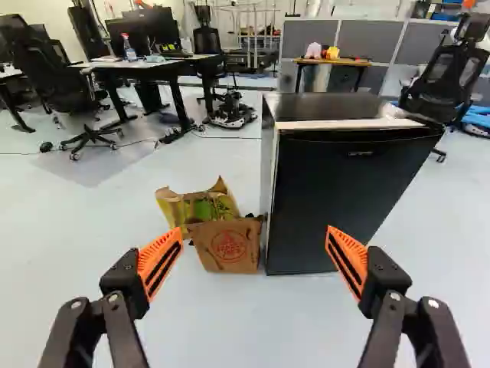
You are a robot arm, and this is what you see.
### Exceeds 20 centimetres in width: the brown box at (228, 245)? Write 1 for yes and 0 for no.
1

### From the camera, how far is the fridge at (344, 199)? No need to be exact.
63 centimetres.

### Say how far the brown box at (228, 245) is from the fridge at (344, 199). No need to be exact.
57 centimetres.

